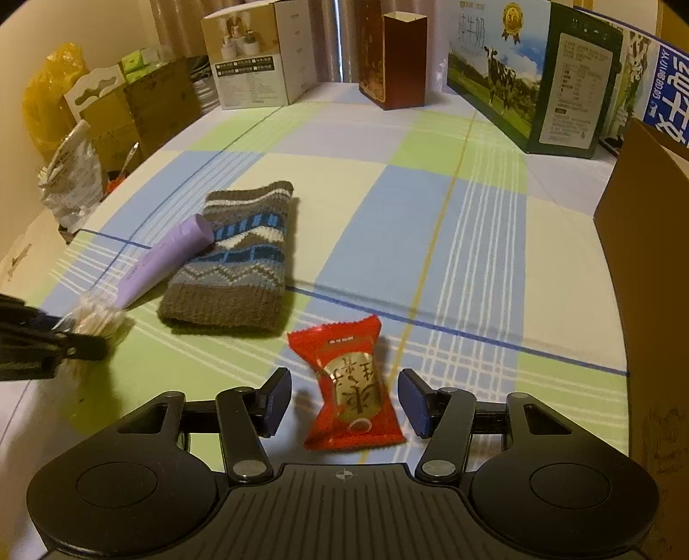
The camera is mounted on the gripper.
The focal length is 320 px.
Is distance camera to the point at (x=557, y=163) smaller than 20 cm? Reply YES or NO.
NO
